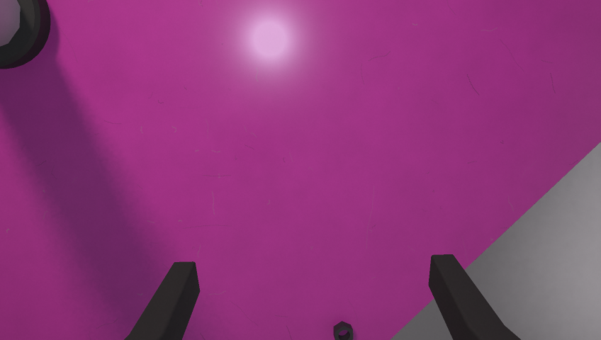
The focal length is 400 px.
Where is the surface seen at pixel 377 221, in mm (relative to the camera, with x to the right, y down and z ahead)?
(80, 53, 414)

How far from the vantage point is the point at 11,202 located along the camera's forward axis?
0.37 meters

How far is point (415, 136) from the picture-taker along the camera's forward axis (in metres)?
0.40

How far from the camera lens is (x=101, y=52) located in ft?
1.17

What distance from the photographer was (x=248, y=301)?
0.41 metres

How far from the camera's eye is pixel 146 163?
0.38m

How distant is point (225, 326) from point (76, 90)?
0.27 meters

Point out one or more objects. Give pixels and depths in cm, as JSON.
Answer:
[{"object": "nut", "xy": [341, 328], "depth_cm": 41.9}]

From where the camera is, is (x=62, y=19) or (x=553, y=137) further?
(x=553, y=137)

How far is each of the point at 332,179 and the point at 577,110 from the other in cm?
26.9

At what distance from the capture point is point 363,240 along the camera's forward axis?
41.6cm

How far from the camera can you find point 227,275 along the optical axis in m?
0.41

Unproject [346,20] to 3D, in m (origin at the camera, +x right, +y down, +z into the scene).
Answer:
(0.043, -0.141, 0.375)

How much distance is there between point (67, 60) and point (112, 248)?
0.18 meters

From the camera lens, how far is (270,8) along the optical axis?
0.36m

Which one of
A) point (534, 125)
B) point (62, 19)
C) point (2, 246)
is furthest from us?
point (534, 125)

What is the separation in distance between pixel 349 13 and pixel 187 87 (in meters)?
0.17
